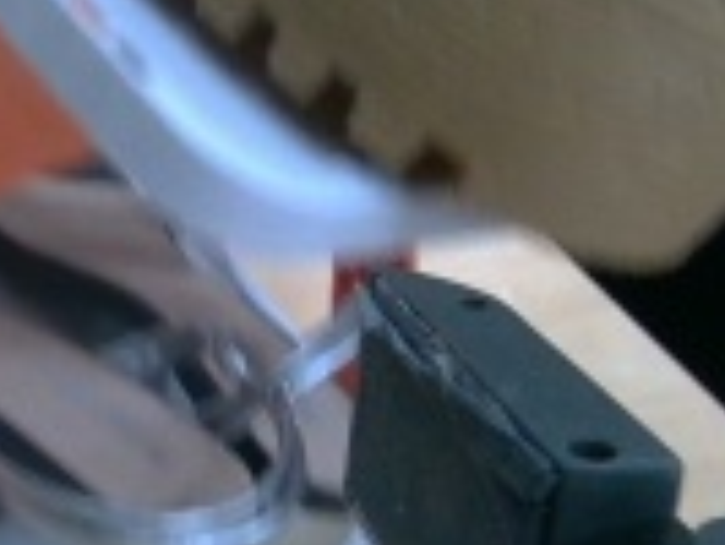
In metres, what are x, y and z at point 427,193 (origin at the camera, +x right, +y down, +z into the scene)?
(0.009, -0.012, 0.204)

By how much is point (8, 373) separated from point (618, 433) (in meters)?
0.230

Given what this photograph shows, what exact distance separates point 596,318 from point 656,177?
47.5 centimetres

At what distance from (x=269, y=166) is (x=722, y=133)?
69mm

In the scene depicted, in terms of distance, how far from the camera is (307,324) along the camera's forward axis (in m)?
0.500

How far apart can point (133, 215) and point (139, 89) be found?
266 mm

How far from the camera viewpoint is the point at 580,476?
82mm

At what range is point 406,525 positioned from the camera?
0.340 ft

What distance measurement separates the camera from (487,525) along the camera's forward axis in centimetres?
8.9

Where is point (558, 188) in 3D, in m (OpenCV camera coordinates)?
(0.028, -0.012, 0.197)

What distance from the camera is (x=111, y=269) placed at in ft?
1.273

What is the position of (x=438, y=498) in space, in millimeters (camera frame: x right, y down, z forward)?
(6, 18, 97)

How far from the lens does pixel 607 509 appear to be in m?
0.083

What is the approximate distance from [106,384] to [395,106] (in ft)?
0.463

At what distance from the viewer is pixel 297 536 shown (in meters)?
0.323

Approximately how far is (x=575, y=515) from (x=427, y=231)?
0.431 feet

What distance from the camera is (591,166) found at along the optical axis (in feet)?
0.643

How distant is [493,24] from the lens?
0.186 meters
